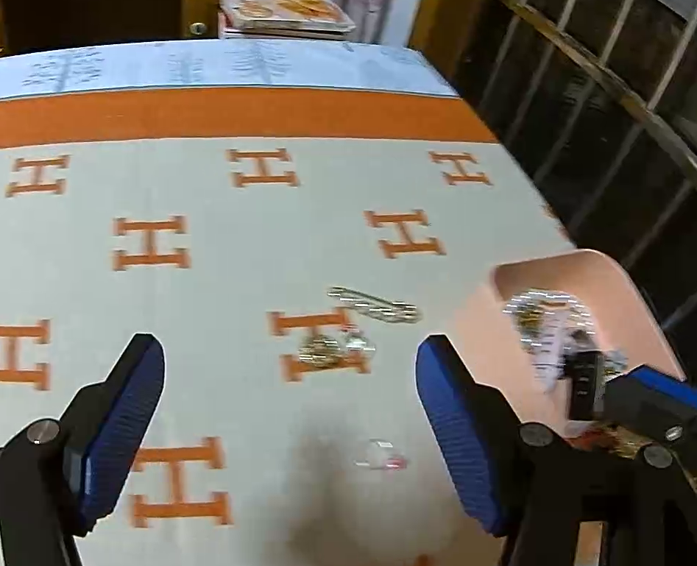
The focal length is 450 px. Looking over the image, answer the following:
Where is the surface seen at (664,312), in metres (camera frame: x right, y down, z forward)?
(0.448, 0.056, 0.524)

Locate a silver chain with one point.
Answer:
(376, 307)

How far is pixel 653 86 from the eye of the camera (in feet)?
1.593

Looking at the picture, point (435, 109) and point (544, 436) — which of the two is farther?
point (435, 109)

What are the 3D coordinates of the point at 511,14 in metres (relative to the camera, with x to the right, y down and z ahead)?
(0.333, -0.496, 0.718)

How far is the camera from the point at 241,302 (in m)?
0.255

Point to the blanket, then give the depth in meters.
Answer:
(154,303), 0.240 meters

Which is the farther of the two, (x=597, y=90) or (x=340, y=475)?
(x=597, y=90)

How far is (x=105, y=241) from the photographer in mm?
254

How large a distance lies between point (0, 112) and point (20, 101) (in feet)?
0.078

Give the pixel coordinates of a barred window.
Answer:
(692,23)

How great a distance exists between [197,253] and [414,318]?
0.139 metres

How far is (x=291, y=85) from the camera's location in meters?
0.407

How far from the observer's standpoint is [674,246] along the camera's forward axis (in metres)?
0.499

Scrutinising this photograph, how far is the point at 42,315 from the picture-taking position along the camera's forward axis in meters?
0.213

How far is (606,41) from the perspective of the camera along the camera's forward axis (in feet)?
1.773

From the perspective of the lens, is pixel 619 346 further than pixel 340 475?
Yes

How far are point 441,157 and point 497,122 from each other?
0.544 m

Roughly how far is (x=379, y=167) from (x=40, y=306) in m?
0.269

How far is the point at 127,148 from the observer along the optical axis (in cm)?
30.7
